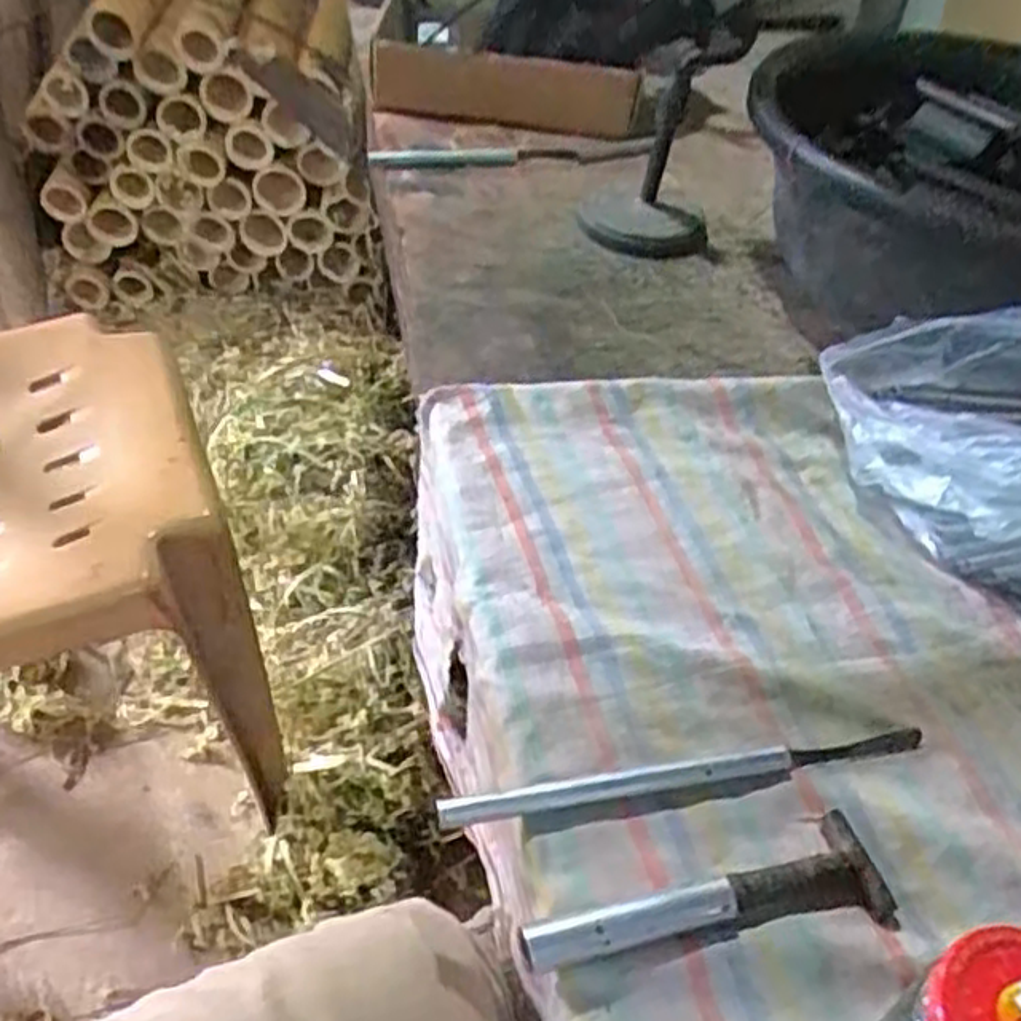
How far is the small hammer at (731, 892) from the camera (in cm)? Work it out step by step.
Edge pixels: (519, 932), (887, 885)
Actual size across the view ≈ 15.4 cm
Size in the image = √((887 − 519)² + (932 − 885)²) = 371 px
Focal length ≈ 990 px
Depth = focal length × actual size ÷ size in the image = 990 × 15.4 ÷ 371 = 41.1 cm
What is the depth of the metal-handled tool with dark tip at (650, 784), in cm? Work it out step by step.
Edge pixels: (436, 815), (923, 735)
Actual size across the view ≈ 22.8 cm
Size in the image = √((923 − 436)² + (815 − 735)²) = 494 px
Depth = focal length × actual size ÷ size in the image = 990 × 22.8 ÷ 494 = 45.7 cm
